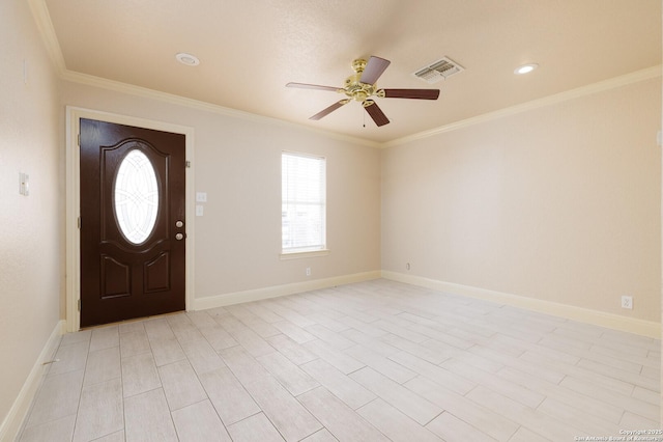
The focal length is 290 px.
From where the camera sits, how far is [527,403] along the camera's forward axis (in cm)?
187

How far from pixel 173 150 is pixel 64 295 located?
74.7 inches

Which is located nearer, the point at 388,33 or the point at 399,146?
the point at 388,33

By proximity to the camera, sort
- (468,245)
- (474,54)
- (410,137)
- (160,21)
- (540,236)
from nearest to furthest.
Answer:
(160,21)
(474,54)
(540,236)
(468,245)
(410,137)

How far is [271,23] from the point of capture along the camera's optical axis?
2.21 meters

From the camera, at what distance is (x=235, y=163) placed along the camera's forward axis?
4027 millimetres

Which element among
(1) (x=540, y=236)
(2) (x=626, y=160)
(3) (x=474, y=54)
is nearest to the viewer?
(3) (x=474, y=54)

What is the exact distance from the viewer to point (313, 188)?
4973mm

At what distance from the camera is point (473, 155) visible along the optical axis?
435 centimetres

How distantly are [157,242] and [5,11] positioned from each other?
2357mm

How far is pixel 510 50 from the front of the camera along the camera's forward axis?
8.36 ft

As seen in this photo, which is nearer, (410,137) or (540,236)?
(540,236)

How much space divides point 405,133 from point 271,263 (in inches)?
125

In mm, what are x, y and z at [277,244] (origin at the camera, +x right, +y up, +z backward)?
(-833, -357, -4422)

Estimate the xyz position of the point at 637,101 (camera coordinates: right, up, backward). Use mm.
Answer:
(3192, 1247, -3010)

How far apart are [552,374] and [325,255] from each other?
3.35 meters

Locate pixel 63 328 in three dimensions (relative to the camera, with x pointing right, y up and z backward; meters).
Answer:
(-2.73, -1.09, -2.94)

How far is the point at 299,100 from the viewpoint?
3623 mm

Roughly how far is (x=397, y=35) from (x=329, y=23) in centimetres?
57

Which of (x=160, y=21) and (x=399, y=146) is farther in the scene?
(x=399, y=146)

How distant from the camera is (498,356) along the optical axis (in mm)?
2521

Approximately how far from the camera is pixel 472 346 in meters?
2.72

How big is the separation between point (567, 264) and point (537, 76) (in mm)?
2187
